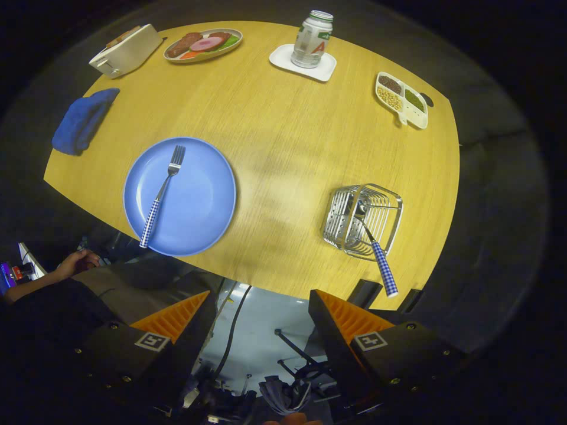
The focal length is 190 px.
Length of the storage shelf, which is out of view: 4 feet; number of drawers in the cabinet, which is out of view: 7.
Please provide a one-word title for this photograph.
Tableware
Depth of the point at <284, 136> from the viewer? Reply in plain English.
It's about 12 in away.
Give the depth of the plate at <202, 201> relative to the camera. Reply in plain English.
Roughly 11 in.
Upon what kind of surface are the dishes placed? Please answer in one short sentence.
The dishes are placed on a table with a light wood finish.
farther from camera: the spot at pixel <354, 316> or the fork at <160, 195>? Reply in plain English.
The fork at <160, 195> is deeper.
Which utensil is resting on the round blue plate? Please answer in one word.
Fork
Work out how far the spot at pixel <168, 124> is from the camera's viewpoint. Reply in plain English.
11 in.
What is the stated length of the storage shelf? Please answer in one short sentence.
The stated length of the storage shelf is 4 feet.
